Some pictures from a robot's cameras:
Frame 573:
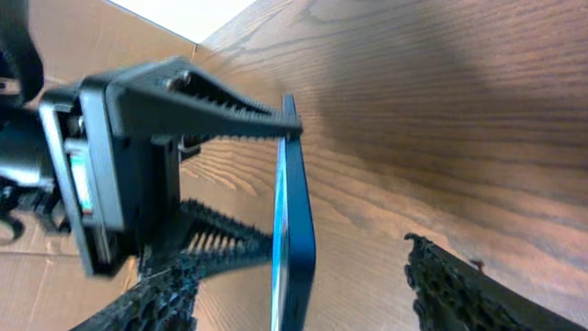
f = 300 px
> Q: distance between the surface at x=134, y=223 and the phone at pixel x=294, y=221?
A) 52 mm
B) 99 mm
B) 99 mm
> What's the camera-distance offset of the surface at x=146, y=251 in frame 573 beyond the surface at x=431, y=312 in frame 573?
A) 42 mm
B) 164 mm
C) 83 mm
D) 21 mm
C) 83 mm
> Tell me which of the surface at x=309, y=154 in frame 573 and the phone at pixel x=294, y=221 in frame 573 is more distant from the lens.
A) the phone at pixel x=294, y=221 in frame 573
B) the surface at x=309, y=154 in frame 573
B) the surface at x=309, y=154 in frame 573
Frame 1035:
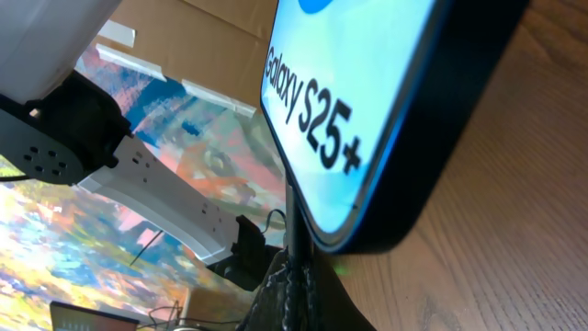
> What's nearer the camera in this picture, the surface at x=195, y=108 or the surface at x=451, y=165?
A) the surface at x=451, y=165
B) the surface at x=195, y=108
A) the surface at x=451, y=165
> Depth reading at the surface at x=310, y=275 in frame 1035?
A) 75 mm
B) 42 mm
A) 75 mm
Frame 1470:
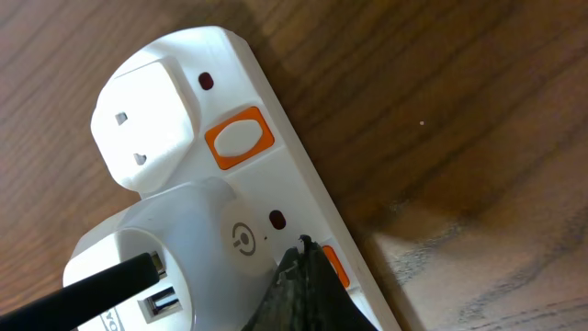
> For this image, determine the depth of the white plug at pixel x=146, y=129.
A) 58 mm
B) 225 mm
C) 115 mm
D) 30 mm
C) 115 mm
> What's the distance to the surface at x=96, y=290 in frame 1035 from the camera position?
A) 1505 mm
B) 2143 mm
A) 1505 mm
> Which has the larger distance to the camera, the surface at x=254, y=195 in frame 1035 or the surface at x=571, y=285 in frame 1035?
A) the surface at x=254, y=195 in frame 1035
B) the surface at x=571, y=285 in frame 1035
A) the surface at x=254, y=195 in frame 1035
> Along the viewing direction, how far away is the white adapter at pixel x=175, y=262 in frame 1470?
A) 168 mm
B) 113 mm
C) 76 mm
C) 76 mm
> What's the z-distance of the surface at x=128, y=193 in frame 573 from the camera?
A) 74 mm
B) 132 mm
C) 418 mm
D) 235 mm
B) 132 mm
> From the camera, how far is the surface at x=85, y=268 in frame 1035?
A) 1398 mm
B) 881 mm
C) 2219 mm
A) 1398 mm
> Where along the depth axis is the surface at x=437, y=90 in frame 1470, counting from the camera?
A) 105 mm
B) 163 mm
A) 105 mm
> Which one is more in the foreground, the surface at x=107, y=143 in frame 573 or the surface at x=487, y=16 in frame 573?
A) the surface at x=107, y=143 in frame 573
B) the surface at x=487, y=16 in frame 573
A) the surface at x=107, y=143 in frame 573
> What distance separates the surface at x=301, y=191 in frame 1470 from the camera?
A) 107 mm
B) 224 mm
A) 107 mm
